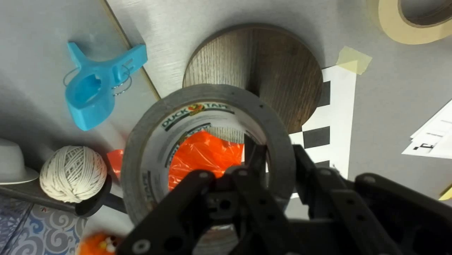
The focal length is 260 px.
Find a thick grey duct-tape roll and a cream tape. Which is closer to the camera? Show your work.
Thick grey duct-tape roll: at (204, 105), depth ≈ 16.9 cm
Cream tape: at (354, 60), depth ≈ 31.3 cm
Compare the depths: 16.9 < 31.3
Closer: thick grey duct-tape roll
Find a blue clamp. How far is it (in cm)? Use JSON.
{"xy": [101, 76], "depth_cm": 23.6}
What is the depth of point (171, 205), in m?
0.101
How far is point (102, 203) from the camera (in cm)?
38.6
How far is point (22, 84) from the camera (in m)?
0.316
